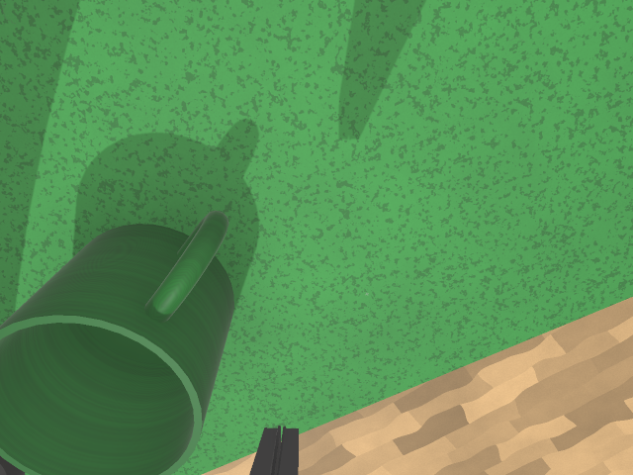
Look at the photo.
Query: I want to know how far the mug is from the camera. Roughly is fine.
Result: 24 centimetres
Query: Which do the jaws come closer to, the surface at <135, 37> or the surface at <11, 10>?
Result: the surface at <135, 37>
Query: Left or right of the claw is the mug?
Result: left
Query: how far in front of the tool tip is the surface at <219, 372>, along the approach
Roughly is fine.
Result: 13 centimetres
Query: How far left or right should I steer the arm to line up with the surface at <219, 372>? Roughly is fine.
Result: 5 centimetres left
